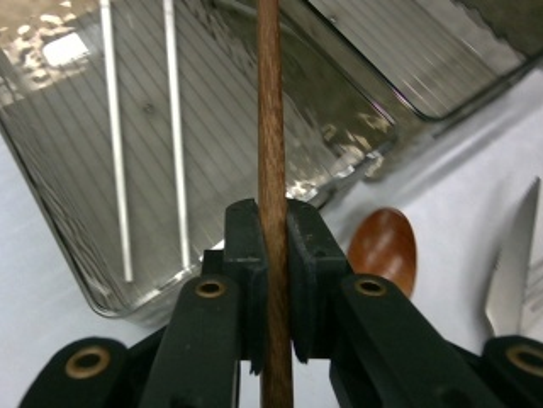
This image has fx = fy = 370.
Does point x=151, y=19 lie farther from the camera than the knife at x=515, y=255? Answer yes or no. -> Yes.
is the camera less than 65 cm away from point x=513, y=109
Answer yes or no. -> Yes.
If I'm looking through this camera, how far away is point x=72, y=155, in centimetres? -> About 23.1 cm.
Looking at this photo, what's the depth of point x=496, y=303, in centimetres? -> About 22.0 cm.
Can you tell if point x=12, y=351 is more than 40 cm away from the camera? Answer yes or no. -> No.
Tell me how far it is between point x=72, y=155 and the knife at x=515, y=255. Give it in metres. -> About 0.281 m.
